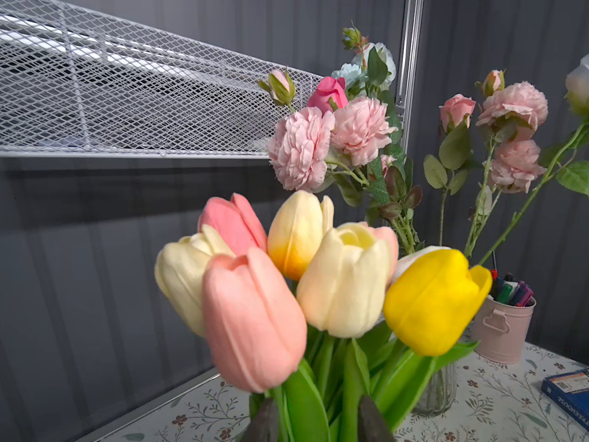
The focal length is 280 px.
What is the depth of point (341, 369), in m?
0.139
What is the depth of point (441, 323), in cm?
11.4
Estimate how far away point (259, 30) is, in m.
0.444
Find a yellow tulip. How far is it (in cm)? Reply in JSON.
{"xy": [433, 302], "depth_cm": 11.2}
